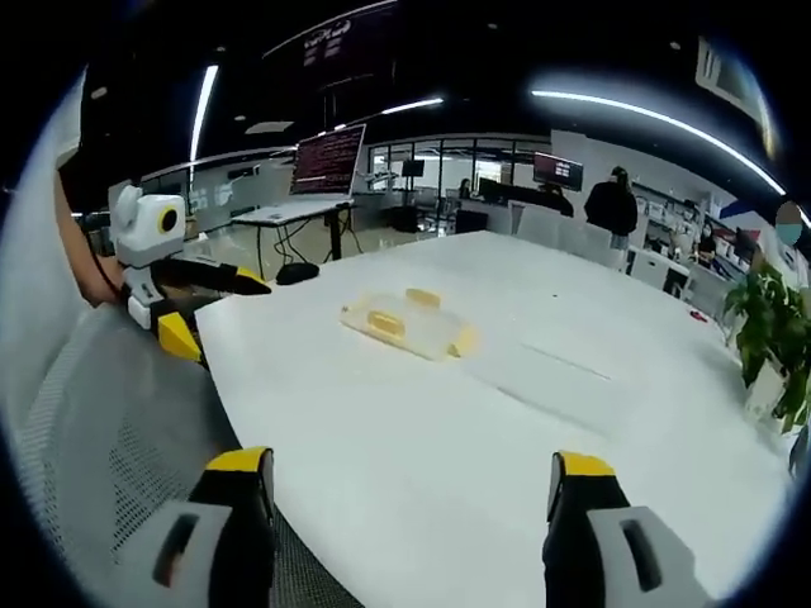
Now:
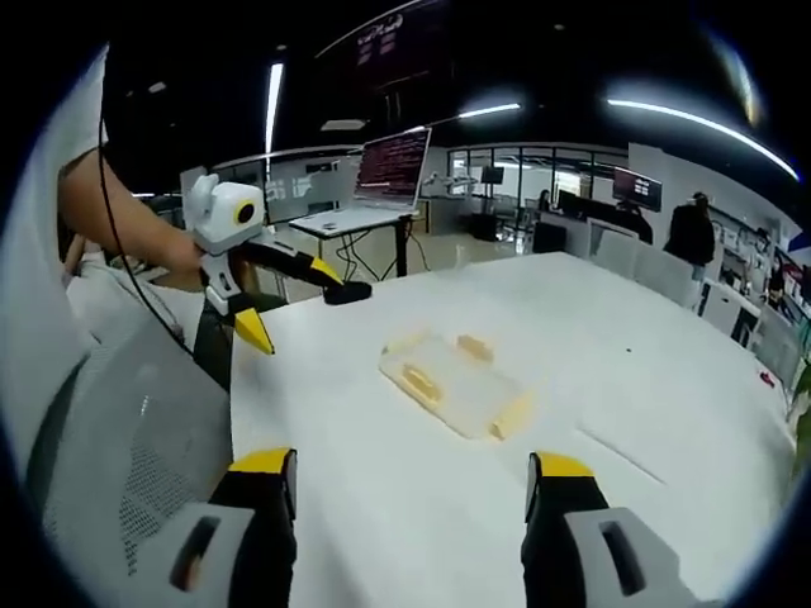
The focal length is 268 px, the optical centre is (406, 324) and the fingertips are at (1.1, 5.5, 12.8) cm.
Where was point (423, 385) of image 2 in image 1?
[388, 323]
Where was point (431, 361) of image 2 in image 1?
[387, 312]
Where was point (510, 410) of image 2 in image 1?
[462, 338]
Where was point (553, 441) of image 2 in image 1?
[504, 356]
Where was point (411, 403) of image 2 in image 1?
[375, 342]
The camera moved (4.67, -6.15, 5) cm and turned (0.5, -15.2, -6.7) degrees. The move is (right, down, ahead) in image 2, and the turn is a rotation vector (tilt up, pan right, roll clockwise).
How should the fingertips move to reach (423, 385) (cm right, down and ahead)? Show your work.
Same point in image 1: (388, 323)
Lens distortion: small
Without the rotation = (388, 323) rotated by (-0.5, 15.2, 6.7) degrees = (460, 327)
Parallax in y = 327 − 385 = -58 px
Pixels from centre = 327 − 324 = 3 px
Depth = (focal length × move down − pixels from centre × move ahead) ÷ parallax = (268 × (-6.15) − 3 × 5) ÷ (-58) = (-1648.2 − 15) ÷ (-58) = -1663.2 ÷ (-58) = 28.7 cm
Right of the camera ≈ 1.9 cm
Down from the camera ≈ 6.7 cm
From the fingertips = (right, down, depth) − fingertips = (1.9, 6.7, 28.7) − (1.1, 5.5, 12.8) = (0.8, 1.2, 15.9) cm
Between the fingers? no
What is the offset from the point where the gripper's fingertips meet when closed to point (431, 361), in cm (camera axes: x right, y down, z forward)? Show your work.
Same point in image 1: (387, 312)
Lens distortion: small
Without the rotation = (387, 312) rotated by (-0.5, 15.2, 6.7) degrees = (460, 316)
Parallax in y = 316 − 361 = -45 px
Pixels from centre = 316 − 324 = -8 px
Depth = (focal length × move down − pixels from centre × move ahead) ÷ parallax = (268 × (-6.15) − (-8) × 5) ÷ (-45) = (-1648.2 − (-40)) ÷ (-45) = -1608.2 ÷ (-45) = 35.7 cm
Right of the camera = (x − centre x) × depth ÷ focal length = (431 − 406) × 35.7 ÷ 268 = 3.3 cm
Down from the camera = (y − centre y) × depth ÷ focal length = (361 − 324) × 35.7 ÷ 268 = 4.9 cm
From the fingertips = (right, down, depth) − fingertips = (3.3, 4.9, 35.7) − (1.1, 5.5, 12.8) = (2.2, -0.6, 22.9) cm
Between the fingers? no
